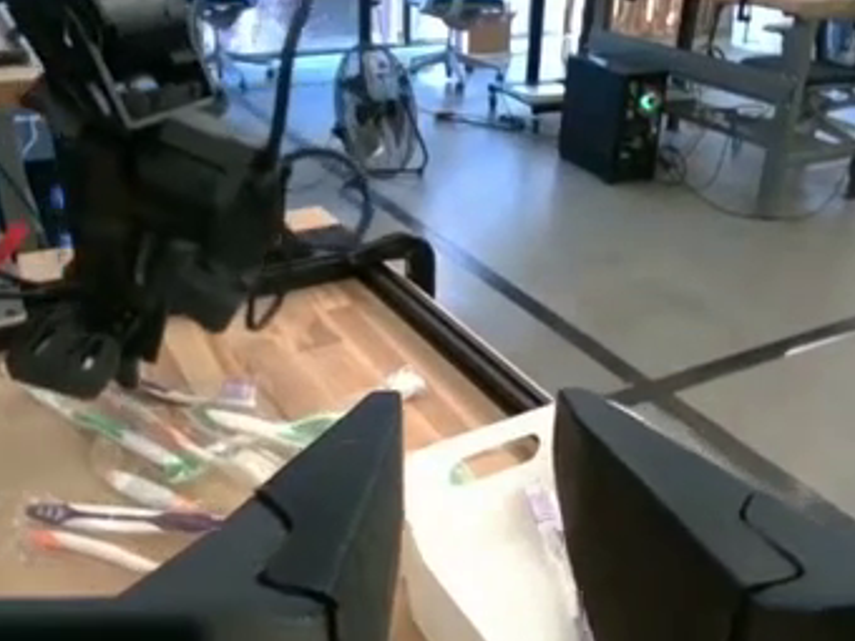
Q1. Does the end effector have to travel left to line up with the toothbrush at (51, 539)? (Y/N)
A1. Y.

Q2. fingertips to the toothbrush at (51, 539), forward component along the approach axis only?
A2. Around 26.9 cm.

